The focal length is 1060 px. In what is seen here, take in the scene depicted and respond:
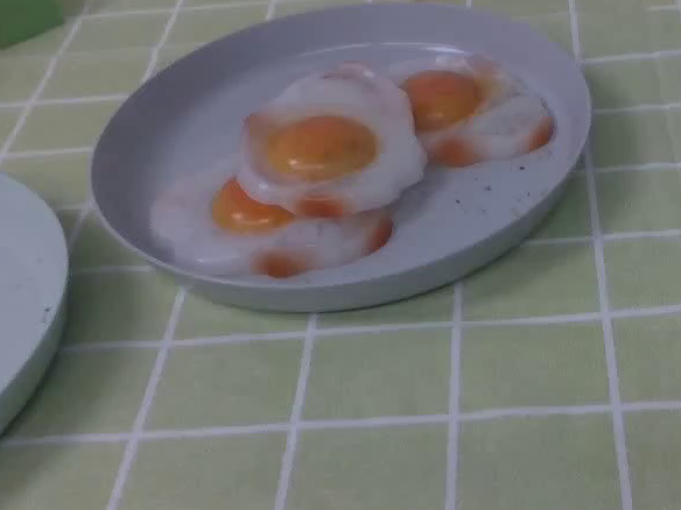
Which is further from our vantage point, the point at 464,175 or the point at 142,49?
the point at 142,49

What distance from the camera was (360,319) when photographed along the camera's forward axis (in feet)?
1.130

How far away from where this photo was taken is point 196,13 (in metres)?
0.541

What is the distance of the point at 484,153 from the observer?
1.301 ft

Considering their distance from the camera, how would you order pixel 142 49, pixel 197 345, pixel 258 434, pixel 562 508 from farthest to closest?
pixel 142 49
pixel 197 345
pixel 258 434
pixel 562 508

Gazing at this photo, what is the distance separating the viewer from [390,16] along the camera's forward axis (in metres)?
0.468

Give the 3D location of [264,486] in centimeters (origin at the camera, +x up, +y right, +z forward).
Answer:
(-6.5, -2.1, 29.7)

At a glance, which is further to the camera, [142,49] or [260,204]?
[142,49]

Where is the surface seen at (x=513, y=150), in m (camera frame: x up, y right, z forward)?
(0.039, 0.065, 0.395)

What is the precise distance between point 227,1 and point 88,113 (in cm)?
10.4

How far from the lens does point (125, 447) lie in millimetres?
320

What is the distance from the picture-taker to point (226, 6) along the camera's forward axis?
0.540 meters

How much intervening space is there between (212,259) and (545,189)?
0.119 m

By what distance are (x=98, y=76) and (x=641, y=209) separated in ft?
0.874

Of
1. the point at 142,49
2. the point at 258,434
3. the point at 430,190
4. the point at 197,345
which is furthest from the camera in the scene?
the point at 142,49

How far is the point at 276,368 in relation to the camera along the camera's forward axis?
1.095 ft

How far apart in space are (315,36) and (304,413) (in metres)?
0.214

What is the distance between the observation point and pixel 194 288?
36.1cm

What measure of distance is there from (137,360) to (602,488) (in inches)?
6.19

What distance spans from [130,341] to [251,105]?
0.451 feet

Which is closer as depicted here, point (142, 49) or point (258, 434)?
point (258, 434)

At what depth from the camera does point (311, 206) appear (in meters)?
0.369

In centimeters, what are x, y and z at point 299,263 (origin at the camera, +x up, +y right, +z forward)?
(-0.3, -1.4, 36.5)
